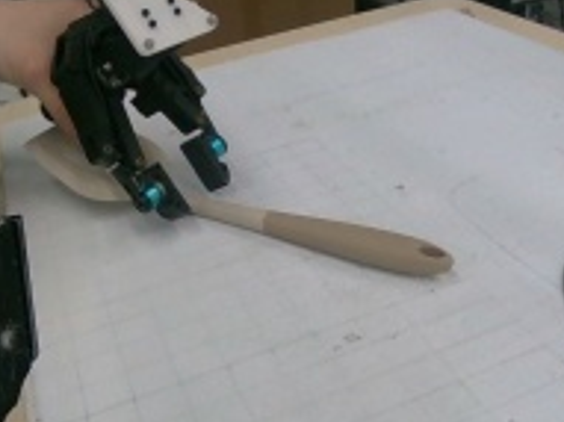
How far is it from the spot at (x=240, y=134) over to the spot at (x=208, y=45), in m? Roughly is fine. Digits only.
1.49
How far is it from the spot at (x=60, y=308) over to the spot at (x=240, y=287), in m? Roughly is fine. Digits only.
0.11
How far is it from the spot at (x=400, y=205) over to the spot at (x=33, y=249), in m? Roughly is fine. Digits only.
0.25
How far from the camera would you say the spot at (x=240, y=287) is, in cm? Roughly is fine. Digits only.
37
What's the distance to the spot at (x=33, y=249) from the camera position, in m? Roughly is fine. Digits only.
0.42
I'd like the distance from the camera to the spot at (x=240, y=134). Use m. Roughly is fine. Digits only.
0.53
